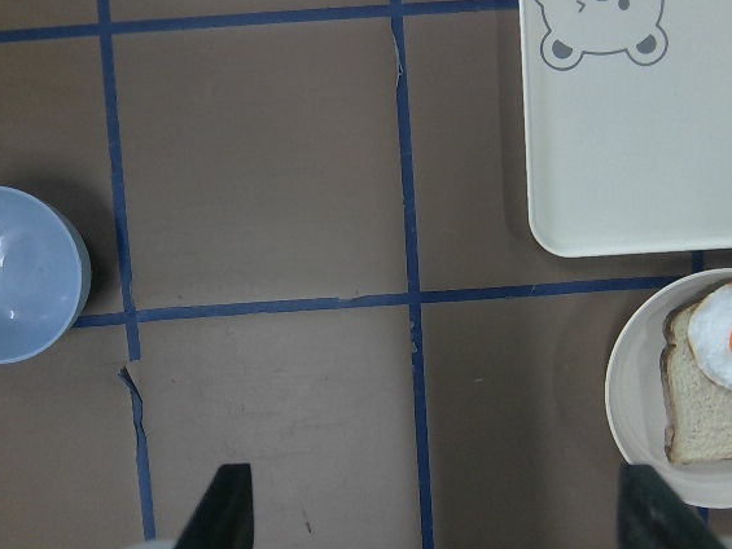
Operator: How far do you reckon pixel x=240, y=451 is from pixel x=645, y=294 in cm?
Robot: 36.8 centimetres
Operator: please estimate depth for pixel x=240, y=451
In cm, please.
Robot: 51.8 centimetres
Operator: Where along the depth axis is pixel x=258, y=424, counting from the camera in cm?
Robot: 51.6 centimetres
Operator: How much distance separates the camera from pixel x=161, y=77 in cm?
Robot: 49.8 centimetres
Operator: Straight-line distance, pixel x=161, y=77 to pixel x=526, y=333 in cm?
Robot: 37.2 centimetres
